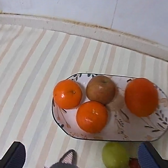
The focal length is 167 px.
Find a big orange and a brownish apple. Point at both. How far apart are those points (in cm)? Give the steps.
Big orange: pixel (141, 97), depth ≈ 32.2 cm
Brownish apple: pixel (100, 90), depth ≈ 33.4 cm
Gap in the image plane ≈ 8.4 cm
Depth gap = 33.4 - 32.2 = 1.2 cm
Distance = √(gap in the image plane² + depth gap²) = √(8.4² + 1.2²) = 8.5 cm
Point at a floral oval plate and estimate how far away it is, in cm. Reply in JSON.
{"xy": [158, 130], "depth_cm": 34.5}
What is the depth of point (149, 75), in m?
0.437
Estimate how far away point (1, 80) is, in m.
0.410
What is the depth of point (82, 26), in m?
0.454
